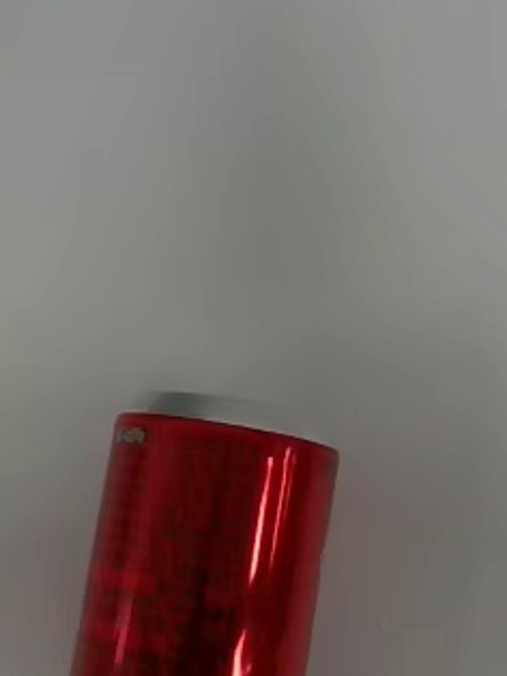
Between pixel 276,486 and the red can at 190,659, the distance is 4 centimetres.
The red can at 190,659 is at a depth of 16 centimetres.
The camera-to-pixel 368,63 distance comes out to 24 centimetres.
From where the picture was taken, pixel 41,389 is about 22 centimetres away.
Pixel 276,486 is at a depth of 17 centimetres.
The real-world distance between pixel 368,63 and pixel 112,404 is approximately 12 centimetres.
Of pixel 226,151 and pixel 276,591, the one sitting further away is pixel 226,151.
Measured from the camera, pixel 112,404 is 22 centimetres away.
